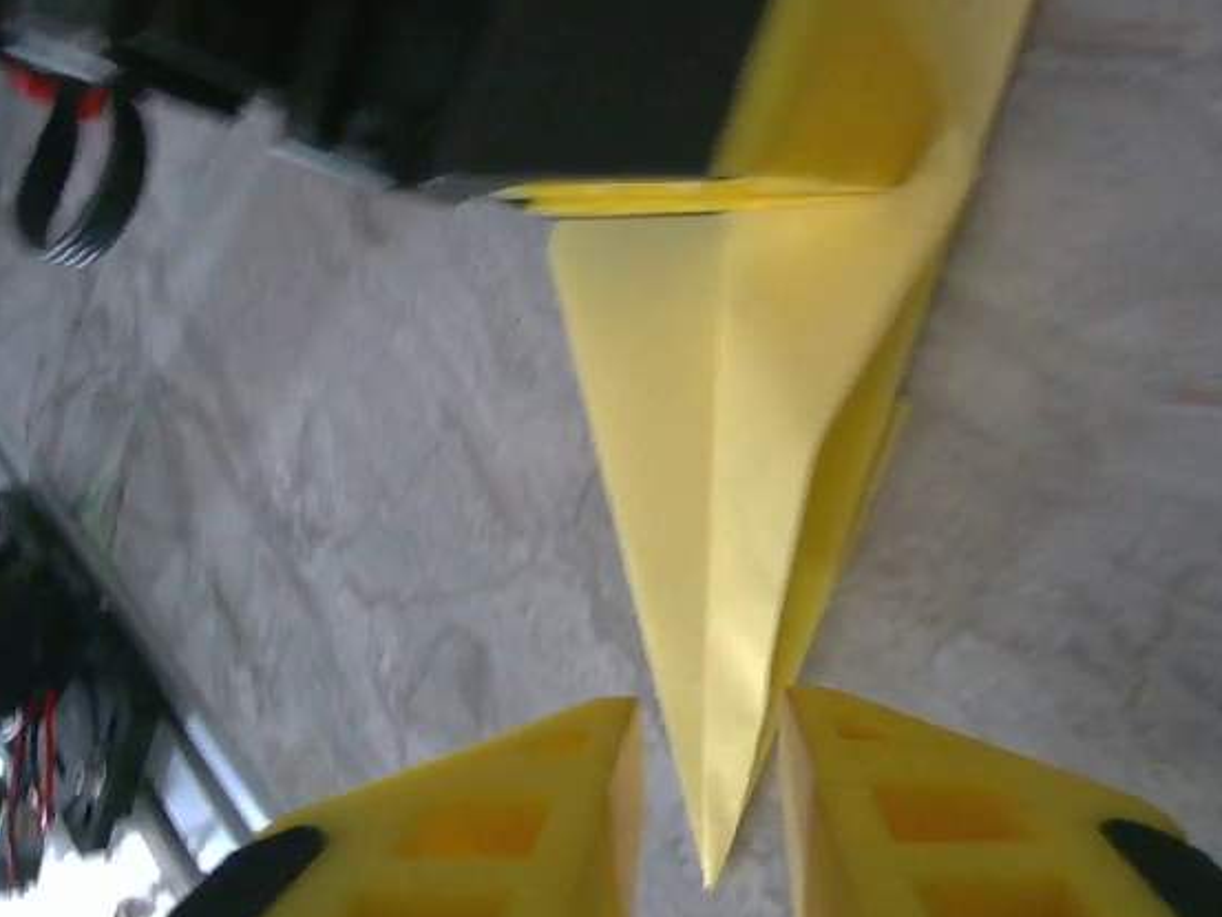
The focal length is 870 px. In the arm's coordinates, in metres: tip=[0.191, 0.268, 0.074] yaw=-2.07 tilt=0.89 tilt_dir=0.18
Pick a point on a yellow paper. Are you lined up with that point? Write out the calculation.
Yellow paper: pixel (741, 339)
Going straight down, the gripper lands at: (936, 682)
Gap right in the picture ≈ -0.032 m
Gap up in the picture ≈ 0.063 m
Picture right, in the arm's axes = (cos(yaw), sin(yaw)) = (cos(-2.07), sin(-2.07)) = (-0.479, -0.878)
Picture up, in the arm's axes = (-sin(yaw), cos(yaw)) = (0.878, -0.479)
Move = gap right * picture right + gap up * picture up = -0.032 * (-0.479, -0.878) + 0.063 * (0.878, -0.479) = (0.071, -0.002) m
Goal = tip + move = (0.191, 0.268) + (0.071, -0.002) = (0.262, 0.266) m
Distance to move = sqrt(0.071^2 + (-0.002)^2) = 0.071 m
Lined up (within 0.02 m)? 0.071 >= 0.02, so no
